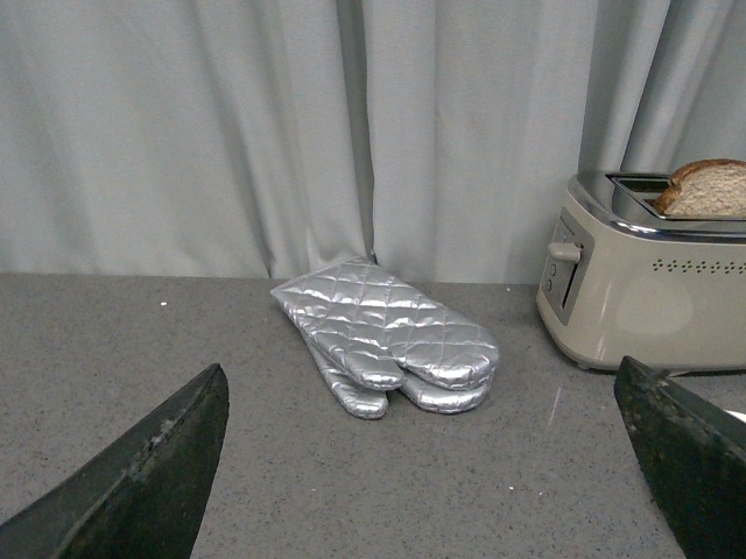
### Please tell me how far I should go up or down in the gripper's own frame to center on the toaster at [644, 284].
Down by 15.6 cm

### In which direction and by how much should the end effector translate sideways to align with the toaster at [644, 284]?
Right by 25.4 cm

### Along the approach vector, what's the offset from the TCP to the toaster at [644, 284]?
31.0 cm

